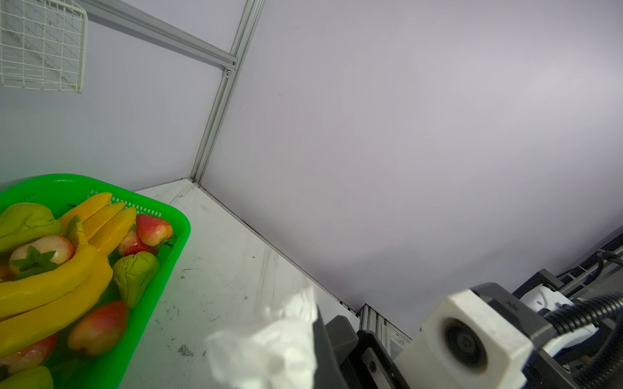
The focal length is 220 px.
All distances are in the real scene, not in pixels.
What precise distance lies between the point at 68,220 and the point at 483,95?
862mm

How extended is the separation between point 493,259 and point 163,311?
2.555 ft

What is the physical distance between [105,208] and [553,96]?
36.56 inches

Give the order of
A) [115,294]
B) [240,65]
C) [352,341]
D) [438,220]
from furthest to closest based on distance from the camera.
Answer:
1. [240,65]
2. [438,220]
3. [115,294]
4. [352,341]

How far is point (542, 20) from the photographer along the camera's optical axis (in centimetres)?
43.7

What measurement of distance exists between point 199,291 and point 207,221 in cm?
21.9

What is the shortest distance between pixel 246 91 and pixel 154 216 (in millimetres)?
425

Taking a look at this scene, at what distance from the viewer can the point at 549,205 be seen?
0.508 m

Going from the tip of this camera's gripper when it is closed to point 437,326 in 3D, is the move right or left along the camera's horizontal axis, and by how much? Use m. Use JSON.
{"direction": "right", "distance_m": 0.071}

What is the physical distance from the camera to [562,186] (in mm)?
492

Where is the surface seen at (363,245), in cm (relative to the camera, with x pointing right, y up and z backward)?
(17.7, -15.6, -67.9)

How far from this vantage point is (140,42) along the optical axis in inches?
17.04

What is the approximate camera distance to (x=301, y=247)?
75.1cm

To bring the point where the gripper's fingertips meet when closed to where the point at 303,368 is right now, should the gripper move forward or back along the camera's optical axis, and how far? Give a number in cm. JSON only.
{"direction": "back", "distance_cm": 3.1}

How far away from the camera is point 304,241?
2.434 ft

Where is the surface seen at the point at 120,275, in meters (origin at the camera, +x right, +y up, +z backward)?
(-0.317, -0.134, -0.376)

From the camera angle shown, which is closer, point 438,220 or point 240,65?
point 438,220

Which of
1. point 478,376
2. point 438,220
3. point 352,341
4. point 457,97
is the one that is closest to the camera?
point 478,376

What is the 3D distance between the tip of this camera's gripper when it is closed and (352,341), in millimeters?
76

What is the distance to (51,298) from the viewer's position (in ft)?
0.917

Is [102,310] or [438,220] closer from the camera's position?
[102,310]

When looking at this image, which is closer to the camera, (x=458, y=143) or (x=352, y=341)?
(x=352, y=341)

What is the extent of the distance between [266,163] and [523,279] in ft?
2.512

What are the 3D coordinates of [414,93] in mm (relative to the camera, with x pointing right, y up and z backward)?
(268, 225, -539)

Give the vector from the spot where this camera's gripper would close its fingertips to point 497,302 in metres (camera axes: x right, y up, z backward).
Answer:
(0.094, 0.000, -0.012)

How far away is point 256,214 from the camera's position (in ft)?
2.559

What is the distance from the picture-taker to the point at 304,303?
0.297 feet
